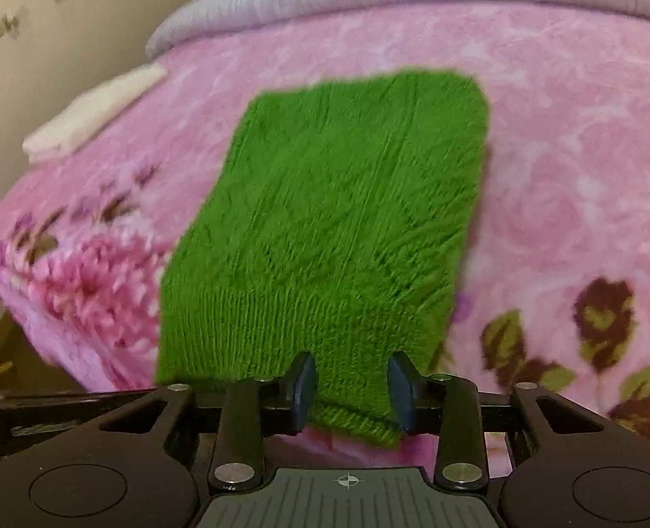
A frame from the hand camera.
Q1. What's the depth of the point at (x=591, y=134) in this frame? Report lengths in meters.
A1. 0.284

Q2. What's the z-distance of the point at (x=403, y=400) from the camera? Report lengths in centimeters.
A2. 10.0

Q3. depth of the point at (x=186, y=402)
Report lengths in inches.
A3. 3.2

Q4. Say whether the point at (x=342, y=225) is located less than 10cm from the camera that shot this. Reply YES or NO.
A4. NO

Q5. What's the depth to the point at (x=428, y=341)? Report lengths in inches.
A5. 7.1

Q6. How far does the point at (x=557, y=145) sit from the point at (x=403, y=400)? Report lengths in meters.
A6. 0.295

